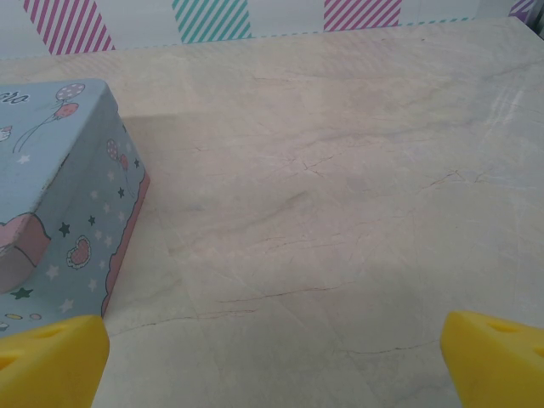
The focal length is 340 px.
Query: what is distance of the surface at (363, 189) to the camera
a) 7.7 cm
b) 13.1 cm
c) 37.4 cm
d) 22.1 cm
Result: d) 22.1 cm
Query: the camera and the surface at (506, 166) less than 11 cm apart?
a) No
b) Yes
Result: a) No
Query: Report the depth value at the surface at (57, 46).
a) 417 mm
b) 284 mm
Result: a) 417 mm
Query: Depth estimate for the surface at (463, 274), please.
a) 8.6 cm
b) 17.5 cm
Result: b) 17.5 cm
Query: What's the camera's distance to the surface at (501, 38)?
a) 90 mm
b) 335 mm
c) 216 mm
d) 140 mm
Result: b) 335 mm
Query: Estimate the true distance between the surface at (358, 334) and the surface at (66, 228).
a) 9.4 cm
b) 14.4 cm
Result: b) 14.4 cm
